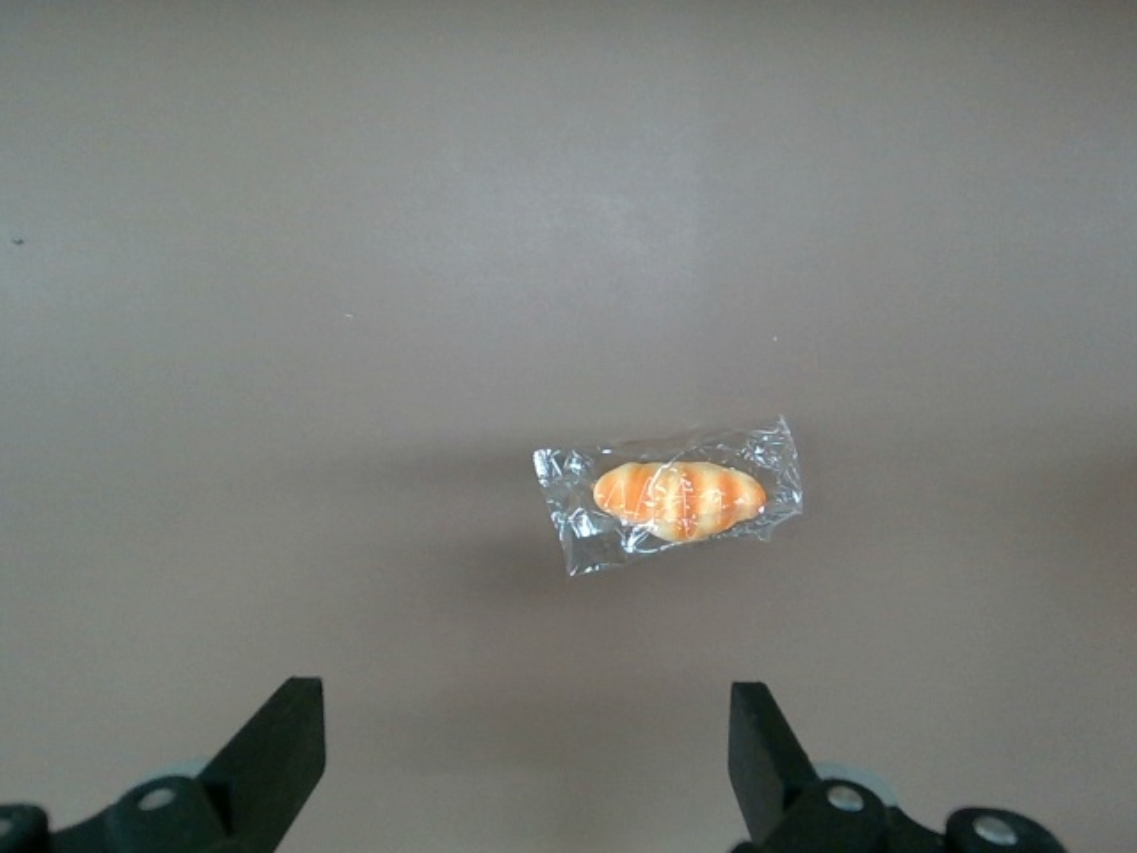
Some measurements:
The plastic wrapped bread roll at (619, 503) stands 37 millimeters high.
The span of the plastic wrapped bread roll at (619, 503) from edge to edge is 84 millimeters.
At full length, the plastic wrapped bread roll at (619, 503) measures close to 203 millimeters.
